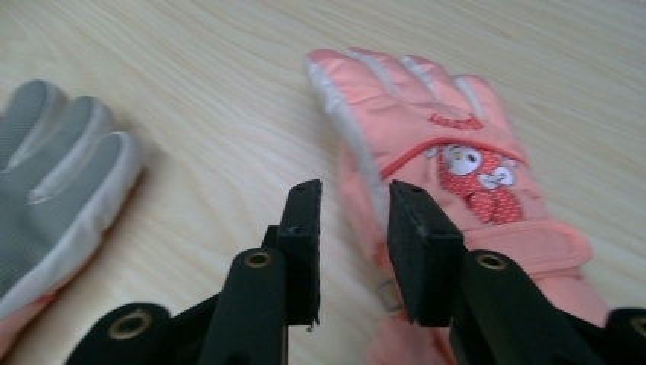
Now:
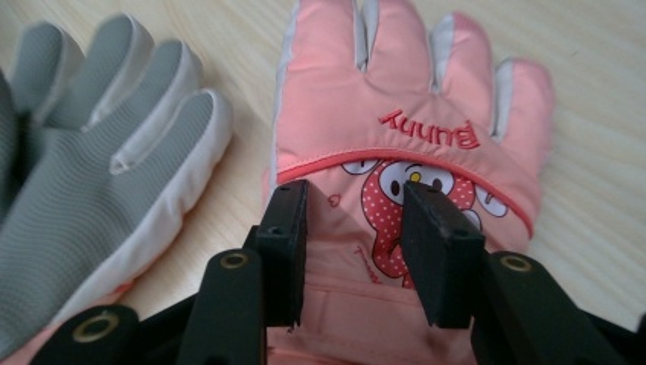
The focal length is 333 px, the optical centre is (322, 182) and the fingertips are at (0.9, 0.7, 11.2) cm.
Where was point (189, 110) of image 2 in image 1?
[103, 148]
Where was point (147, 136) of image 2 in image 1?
[64, 172]
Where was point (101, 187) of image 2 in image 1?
[20, 217]
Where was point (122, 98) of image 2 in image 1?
[40, 144]
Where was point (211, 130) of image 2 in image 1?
[122, 161]
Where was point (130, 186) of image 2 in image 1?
[49, 213]
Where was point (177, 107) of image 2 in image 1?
[91, 147]
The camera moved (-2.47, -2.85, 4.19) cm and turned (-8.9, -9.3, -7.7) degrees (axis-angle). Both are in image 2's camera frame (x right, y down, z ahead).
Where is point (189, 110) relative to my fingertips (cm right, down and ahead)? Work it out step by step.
Match in image 1: (103, 148)
Lens distortion: small
With the camera's turn undone = (103, 148) rotated by (8.9, 9.3, 7.7) degrees = (177, 75)
Parallax in y = 75 − 110 = -35 px
Pixels from centre = 75 − 182 = -107 px
Depth = (focal length × move down − pixels from centre × move ahead) / parallax = (333 × (-2.85) − (-107) × 4.19) / (-35) = (-949.05 − (-448.33)) / (-35) = -500.72 / (-35) = 14.3 cm
Right of the camera = (x − centre x) × depth / focal length = (189 − 322) × 14.3 / 333 = -5.7 cm
Down from the camera = (y − centre y) × depth / focal length = (110 − 182) × 14.3 / 333 = -3.1 cm
From the fingertips = (right, down, depth) − fingertips = (-5.7, -3.1, 14.3) − (0.9, 0.7, 11.2) = (-6.6, -3.8, 3.1) cm
Is that point where the fingertips would close? no
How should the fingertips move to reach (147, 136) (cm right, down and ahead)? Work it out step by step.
Match in image 1: (64, 172)
Lens distortion: small
With the camera's turn undone = (64, 172) rotated by (8.9, 9.3, 7.7) degrees = (143, 95)
Parallax in y = 95 − 136 = -41 px
Pixels from centre = 95 − 182 = -87 px
Depth = (focal length × move down − pixels from centre × move ahead) / parallax = (333 × (-2.85) − (-87) × 4.19) / (-41) = (-949.05 − (-364.53)) / (-41) = -584.52 / (-41) = 14.3 cm
Right of the camera = (x − centre x) × depth / focal length = (147 − 322) × 14.3 / 333 = -7.5 cm
Down from the camera = (y − centre y) × depth / focal length = (136 − 182) × 14.3 / 333 = -2.0 cm
From the fingertips = (right, down, depth) − fingertips = (-7.5, -2.0, 14.3) − (0.9, 0.7, 11.2) = (-8.4, -2.7, 3.1) cm
Is that point where the fingertips would close? no
